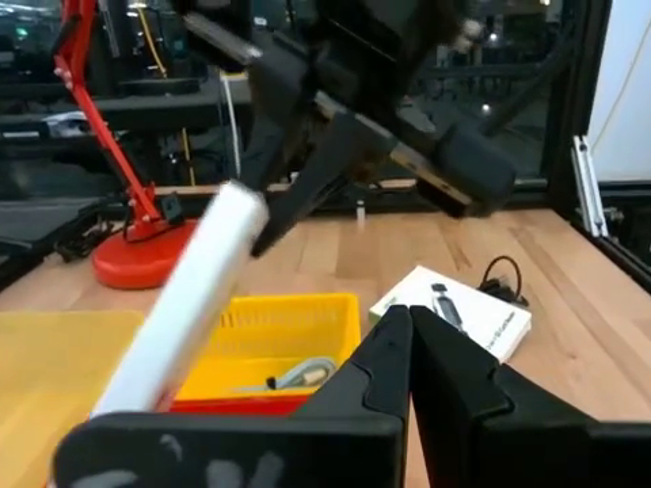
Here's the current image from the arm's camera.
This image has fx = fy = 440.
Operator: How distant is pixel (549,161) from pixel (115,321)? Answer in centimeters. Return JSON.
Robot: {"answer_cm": 62.4}
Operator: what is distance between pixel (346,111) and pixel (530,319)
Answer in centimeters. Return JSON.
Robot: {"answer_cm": 26.8}
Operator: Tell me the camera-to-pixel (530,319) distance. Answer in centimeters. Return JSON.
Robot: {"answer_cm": 37.2}
